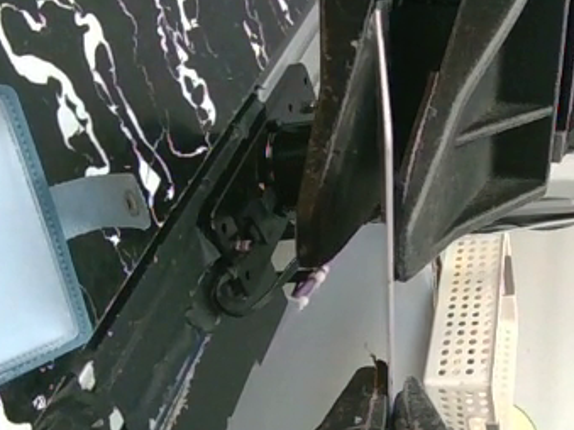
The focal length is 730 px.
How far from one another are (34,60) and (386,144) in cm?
22.2

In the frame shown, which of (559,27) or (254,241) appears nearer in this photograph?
(559,27)

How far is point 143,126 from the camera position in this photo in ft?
1.348

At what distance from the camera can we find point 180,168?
43.8 cm

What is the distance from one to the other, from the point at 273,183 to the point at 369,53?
0.334m

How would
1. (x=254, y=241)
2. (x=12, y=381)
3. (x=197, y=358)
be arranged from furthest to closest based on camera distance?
(x=254, y=241) > (x=197, y=358) > (x=12, y=381)

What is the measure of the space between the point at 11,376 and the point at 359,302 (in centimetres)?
43.2

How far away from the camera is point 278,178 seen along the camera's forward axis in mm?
510

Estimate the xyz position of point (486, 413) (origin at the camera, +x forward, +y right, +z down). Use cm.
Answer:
(80.9, 23.1, 23.0)

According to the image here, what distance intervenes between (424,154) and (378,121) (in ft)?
0.089

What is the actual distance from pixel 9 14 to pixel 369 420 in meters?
0.284

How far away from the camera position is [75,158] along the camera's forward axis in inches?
14.19

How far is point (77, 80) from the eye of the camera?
14.44 inches

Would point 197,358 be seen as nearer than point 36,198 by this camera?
No

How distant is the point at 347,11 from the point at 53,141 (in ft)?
0.673

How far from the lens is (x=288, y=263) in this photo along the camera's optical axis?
1.793 ft

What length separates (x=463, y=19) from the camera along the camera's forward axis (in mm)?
168

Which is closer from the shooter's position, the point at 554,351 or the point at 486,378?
the point at 486,378

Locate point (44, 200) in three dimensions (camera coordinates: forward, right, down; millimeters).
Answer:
(280, -86, -4)

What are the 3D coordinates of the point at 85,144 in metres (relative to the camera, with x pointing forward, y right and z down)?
(0.368, -0.093, -0.032)

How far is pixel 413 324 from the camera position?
2.714 ft

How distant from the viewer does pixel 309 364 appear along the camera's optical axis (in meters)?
0.573

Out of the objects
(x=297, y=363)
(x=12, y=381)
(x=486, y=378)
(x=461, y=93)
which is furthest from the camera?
(x=486, y=378)
